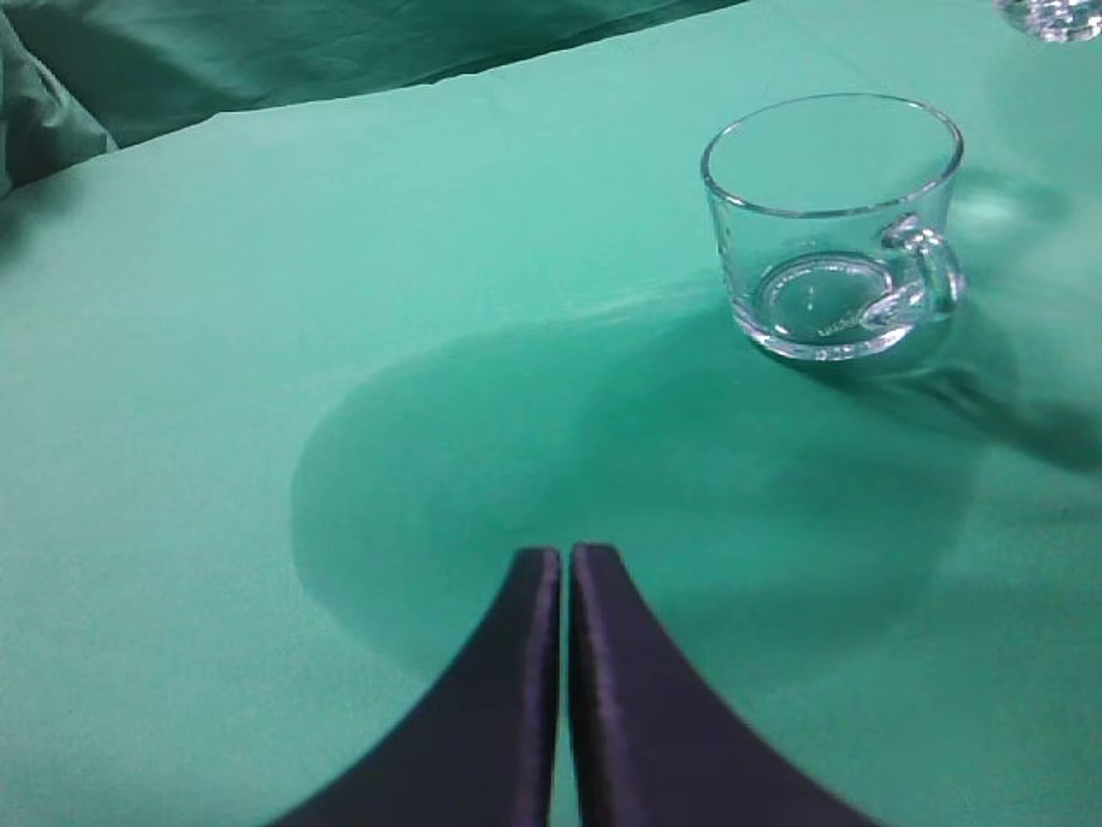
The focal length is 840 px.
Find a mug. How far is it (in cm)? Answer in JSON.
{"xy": [830, 224], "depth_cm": 28.9}
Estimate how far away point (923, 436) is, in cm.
30.3
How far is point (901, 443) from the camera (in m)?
0.303
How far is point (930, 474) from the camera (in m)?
0.291
